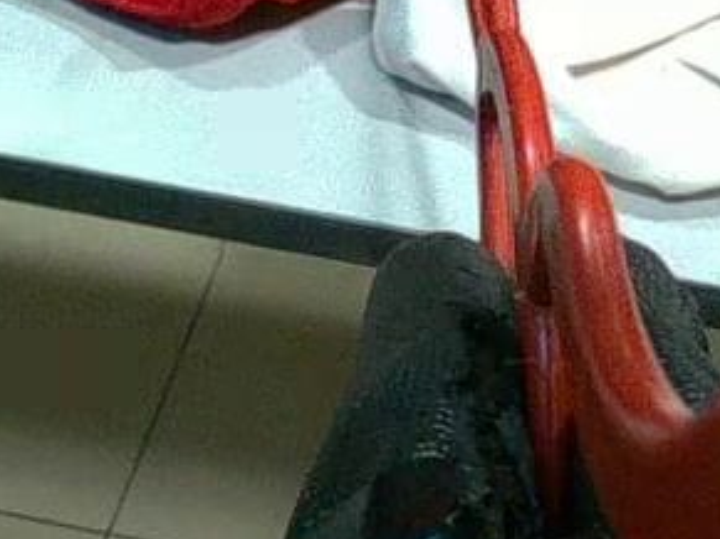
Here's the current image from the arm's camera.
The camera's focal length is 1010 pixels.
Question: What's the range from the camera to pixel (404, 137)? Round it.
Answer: Its depth is about 27 centimetres.

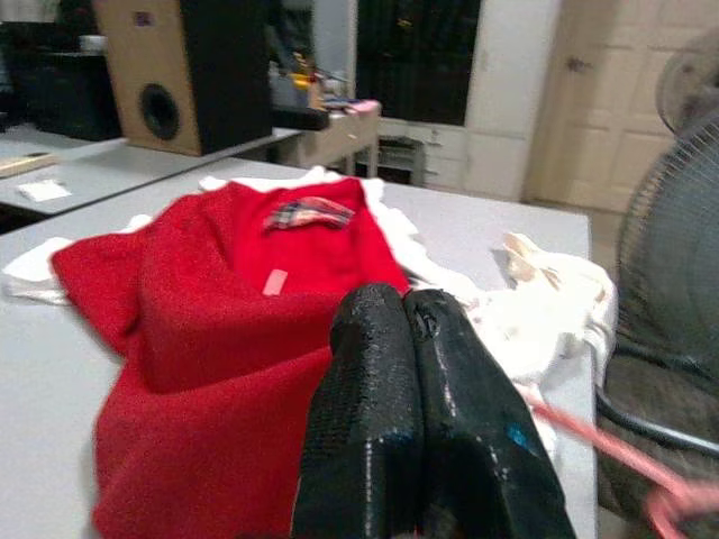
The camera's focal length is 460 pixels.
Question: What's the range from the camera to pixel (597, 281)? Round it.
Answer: Its depth is about 47 centimetres.

